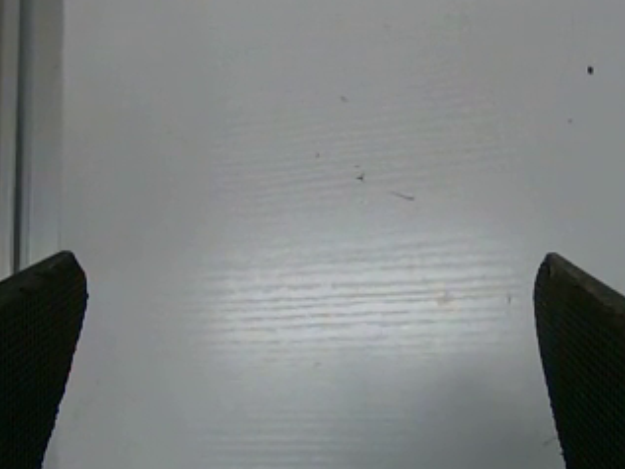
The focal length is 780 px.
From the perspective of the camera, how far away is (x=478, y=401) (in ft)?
1.156

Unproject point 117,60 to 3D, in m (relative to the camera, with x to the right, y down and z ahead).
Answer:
(-0.103, -0.093, 0.408)

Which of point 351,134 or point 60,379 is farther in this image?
point 351,134

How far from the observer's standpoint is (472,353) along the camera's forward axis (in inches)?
14.00

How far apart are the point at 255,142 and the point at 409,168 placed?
7.8 cm

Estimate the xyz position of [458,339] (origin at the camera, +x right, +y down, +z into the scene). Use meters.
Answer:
(0.067, 0.048, 0.358)

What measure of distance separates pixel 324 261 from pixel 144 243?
91 mm

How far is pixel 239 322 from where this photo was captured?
1.232ft

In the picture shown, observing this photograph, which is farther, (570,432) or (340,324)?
(340,324)

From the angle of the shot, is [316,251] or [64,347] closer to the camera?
[64,347]

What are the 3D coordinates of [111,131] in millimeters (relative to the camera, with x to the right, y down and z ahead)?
(-104, -54, 402)

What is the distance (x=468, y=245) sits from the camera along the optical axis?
363 millimetres

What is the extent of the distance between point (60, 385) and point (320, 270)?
0.238 m

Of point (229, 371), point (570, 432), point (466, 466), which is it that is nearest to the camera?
point (570, 432)

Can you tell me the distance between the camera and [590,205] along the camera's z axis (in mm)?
357

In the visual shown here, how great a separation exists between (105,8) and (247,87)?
3.70 inches

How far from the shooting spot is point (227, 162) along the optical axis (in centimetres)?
38.9

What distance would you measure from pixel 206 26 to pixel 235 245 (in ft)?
0.386

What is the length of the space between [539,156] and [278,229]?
0.130m

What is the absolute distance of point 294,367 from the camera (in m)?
0.368

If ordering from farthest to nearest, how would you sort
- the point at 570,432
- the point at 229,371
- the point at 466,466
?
the point at 229,371
the point at 466,466
the point at 570,432

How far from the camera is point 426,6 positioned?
38.4 cm

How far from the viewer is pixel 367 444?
357 mm
